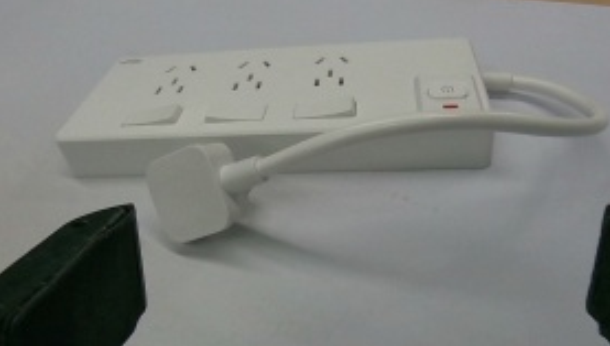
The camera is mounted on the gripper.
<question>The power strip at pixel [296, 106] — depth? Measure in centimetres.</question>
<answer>23.4 centimetres.</answer>
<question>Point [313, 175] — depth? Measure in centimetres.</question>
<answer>23.2 centimetres.</answer>
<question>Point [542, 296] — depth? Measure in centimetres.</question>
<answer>16.4 centimetres.</answer>
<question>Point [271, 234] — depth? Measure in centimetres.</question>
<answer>20.5 centimetres.</answer>
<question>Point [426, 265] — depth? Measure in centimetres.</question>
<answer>18.1 centimetres.</answer>
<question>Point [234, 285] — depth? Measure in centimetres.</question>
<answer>18.6 centimetres.</answer>
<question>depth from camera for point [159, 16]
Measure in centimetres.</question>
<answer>42.1 centimetres.</answer>
